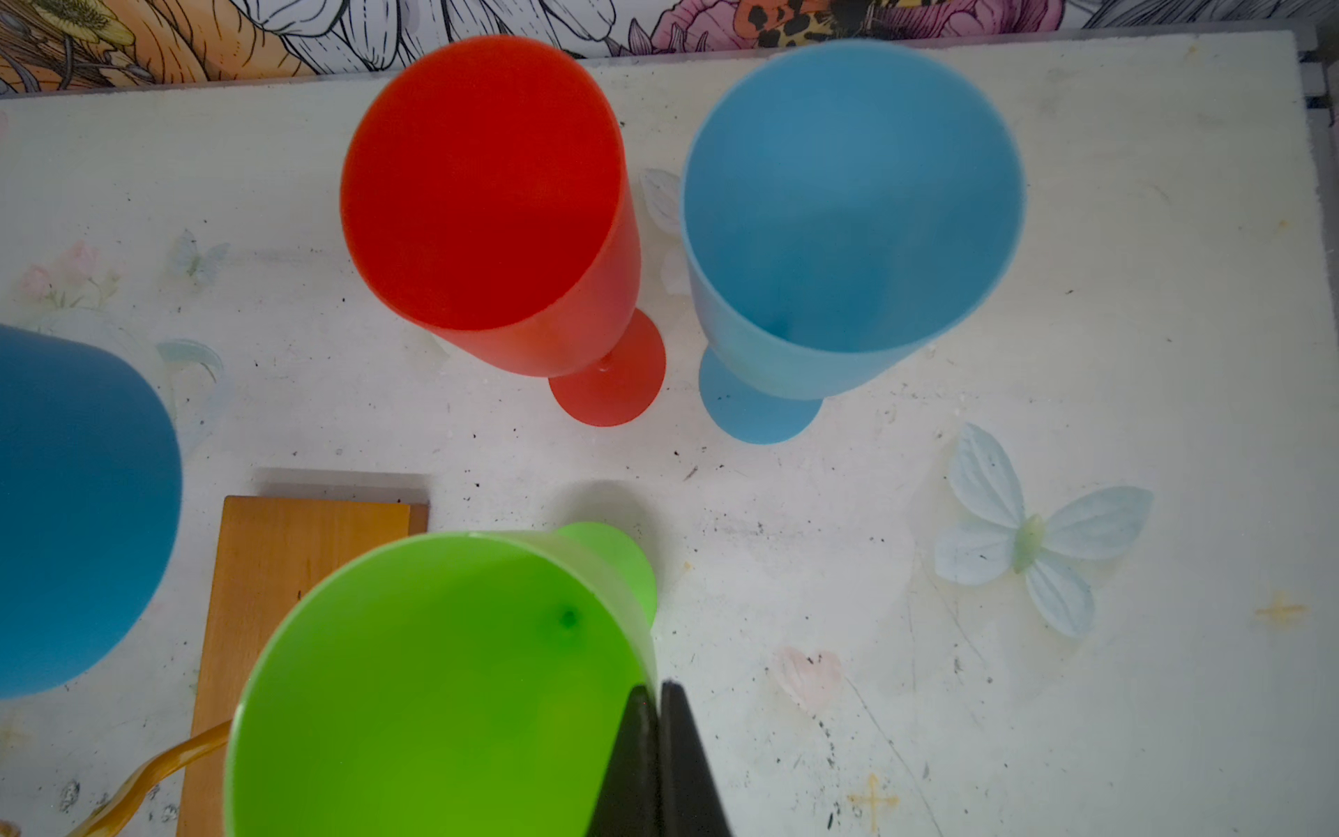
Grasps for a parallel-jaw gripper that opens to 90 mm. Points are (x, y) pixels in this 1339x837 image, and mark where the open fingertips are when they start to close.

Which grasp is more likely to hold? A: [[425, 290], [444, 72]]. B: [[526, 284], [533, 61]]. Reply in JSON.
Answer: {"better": "B", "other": "finger_hits_object"}

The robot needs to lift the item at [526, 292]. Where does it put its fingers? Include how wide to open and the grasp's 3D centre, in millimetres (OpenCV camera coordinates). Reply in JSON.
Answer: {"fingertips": [[464, 357], [641, 220]], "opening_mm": 90, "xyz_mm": [-43, -59, 192]}

